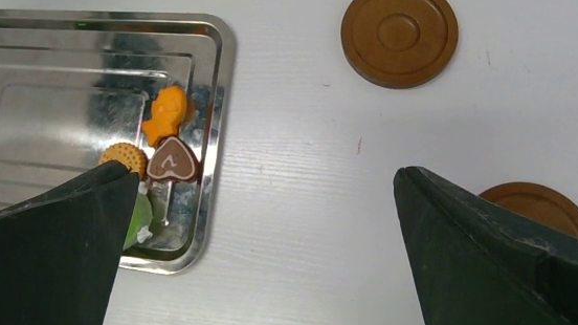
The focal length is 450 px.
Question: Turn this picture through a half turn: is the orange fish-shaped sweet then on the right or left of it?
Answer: right

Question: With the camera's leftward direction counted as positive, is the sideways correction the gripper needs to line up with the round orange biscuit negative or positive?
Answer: positive

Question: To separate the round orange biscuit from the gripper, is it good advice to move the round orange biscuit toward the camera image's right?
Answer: no

